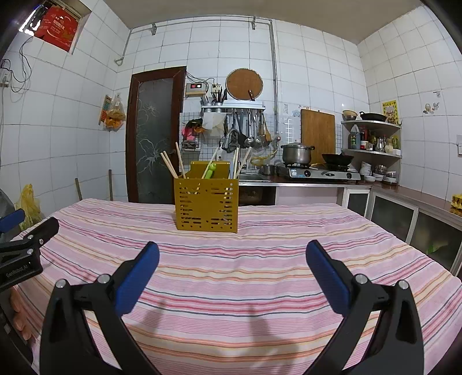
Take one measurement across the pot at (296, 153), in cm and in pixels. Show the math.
Real size ≈ 16.3 cm
Edge pixels: (297, 163), (298, 142)
Size in the image = sqrt((298 - 297)^2 + (163 - 142)^2) = 21 px
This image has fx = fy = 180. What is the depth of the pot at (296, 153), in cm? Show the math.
Depth = focal length * real size / size in the image = 180 * 16.3 / 21 = 139.7 cm
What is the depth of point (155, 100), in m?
1.584
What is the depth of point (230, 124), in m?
1.593
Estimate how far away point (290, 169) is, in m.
1.247
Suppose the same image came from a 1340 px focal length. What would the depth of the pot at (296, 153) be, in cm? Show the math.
Depth = focal length * real size / size in the image = 1340 * 16.3 / 21 = 1040.1 cm
